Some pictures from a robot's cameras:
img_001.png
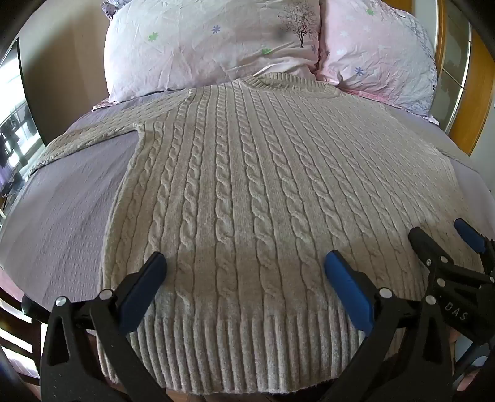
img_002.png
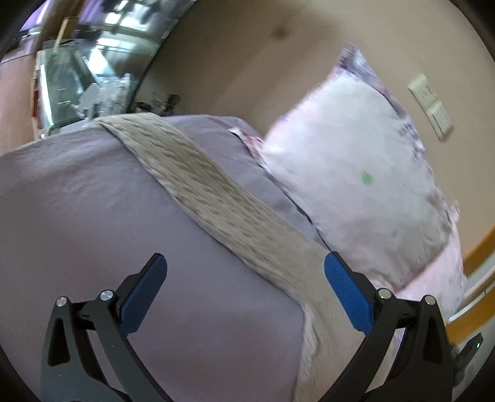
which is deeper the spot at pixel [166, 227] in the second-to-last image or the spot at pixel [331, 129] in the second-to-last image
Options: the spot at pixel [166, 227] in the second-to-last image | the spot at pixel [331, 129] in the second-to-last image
the spot at pixel [331, 129] in the second-to-last image
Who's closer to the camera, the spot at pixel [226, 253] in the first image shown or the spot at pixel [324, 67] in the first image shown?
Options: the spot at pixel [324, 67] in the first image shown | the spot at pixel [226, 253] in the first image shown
the spot at pixel [226, 253] in the first image shown
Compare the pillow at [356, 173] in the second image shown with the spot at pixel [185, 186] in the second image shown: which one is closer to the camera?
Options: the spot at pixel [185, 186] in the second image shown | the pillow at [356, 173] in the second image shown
the spot at pixel [185, 186] in the second image shown
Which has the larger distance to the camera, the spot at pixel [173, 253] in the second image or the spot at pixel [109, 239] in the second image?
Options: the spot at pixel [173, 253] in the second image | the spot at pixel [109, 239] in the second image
the spot at pixel [173, 253] in the second image
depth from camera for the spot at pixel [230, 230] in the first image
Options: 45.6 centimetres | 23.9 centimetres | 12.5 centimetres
12.5 centimetres
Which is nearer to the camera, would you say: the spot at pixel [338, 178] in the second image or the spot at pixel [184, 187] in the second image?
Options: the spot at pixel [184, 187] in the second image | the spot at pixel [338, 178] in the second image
the spot at pixel [184, 187] in the second image
